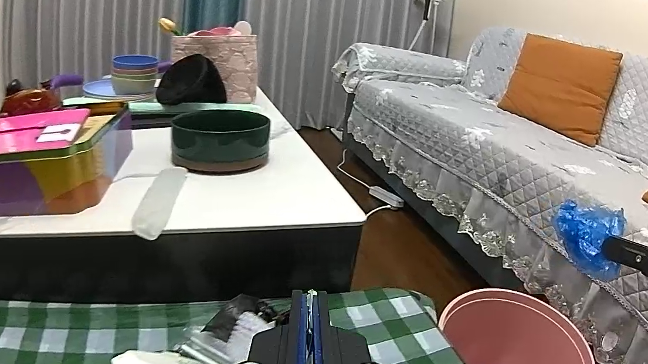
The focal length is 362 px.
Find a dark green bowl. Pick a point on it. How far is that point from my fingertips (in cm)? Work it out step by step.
Where the fingertips would meet: at (309, 305), depth ~ 13.1 cm
Dark green bowl: at (219, 139), depth ~ 44.1 cm
Ahead = object depth - fingertip depth = 44.1 - 13.1 = 31.0 cm
Right of the fingertips ~ -11.5 cm
Down from the fingertips ~ -12.6 cm
Total distance = sqrt(ahead**2 + right**2 + down**2) = sqrt(31.0**2 + (-11.5)**2 + (-12.6)**2) = 35.4 cm
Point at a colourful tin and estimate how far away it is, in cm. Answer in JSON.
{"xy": [29, 168], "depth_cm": 29.3}
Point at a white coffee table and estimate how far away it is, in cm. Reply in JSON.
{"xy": [222, 211], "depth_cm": 37.6}
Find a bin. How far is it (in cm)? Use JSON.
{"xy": [515, 356], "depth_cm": 50.8}
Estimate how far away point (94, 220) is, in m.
0.33
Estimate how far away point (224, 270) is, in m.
0.37
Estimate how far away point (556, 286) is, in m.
0.65
